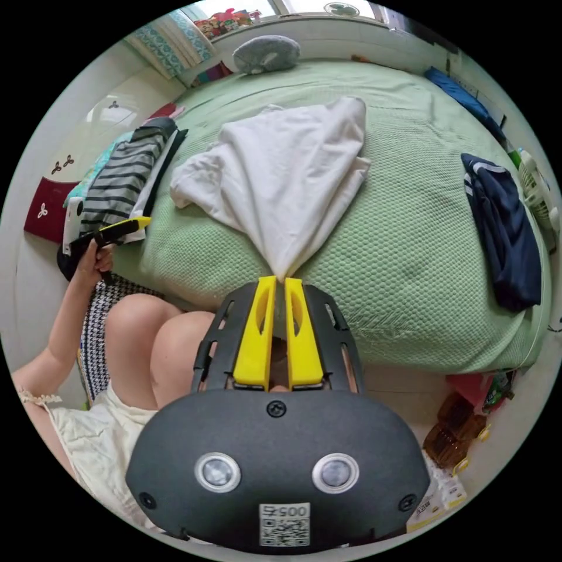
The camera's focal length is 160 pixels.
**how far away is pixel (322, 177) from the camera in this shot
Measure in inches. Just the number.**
7.6

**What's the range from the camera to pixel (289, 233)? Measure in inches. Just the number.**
7.5

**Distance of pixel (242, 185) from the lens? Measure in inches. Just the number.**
8.7

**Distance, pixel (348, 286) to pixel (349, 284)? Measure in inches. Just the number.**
0.1

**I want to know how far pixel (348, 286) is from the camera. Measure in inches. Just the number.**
7.3

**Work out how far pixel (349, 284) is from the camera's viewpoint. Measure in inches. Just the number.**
7.3

